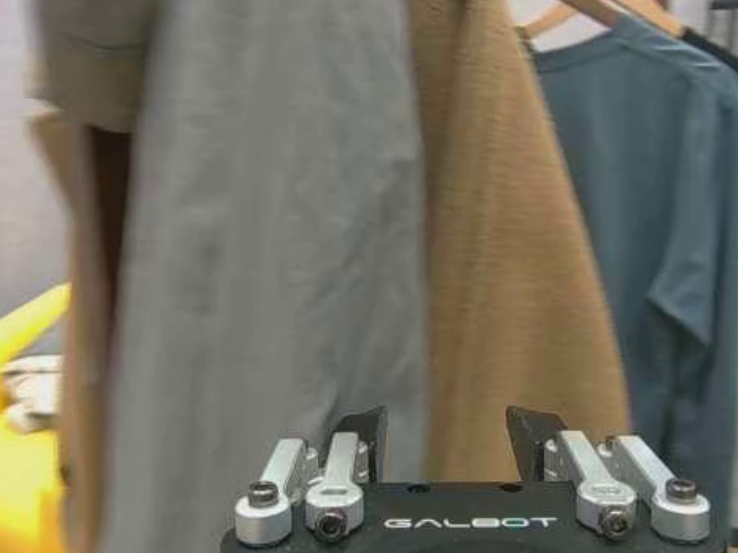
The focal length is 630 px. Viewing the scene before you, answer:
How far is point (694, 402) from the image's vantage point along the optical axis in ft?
2.18

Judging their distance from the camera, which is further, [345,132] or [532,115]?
[532,115]

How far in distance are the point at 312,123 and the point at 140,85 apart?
0.498ft

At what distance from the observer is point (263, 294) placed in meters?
0.20

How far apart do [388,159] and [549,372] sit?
14.4cm

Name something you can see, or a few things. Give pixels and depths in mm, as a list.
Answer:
- tan garment [503,213]: 274 mm

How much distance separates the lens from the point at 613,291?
2.164 feet

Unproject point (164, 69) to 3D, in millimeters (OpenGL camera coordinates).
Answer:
(-78, 80, -248)

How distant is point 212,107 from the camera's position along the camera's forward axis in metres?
0.21

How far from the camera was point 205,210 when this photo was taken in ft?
0.70

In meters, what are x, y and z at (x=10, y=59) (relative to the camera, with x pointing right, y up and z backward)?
(-1.033, 0.629, -1.900)

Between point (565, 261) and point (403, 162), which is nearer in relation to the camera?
point (403, 162)

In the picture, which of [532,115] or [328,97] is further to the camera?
[532,115]

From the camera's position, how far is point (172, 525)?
227 mm

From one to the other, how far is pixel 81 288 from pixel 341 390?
25.9 centimetres

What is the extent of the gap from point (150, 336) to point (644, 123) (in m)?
0.57

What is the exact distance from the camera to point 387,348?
7.75 inches

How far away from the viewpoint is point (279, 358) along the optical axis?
19.6cm
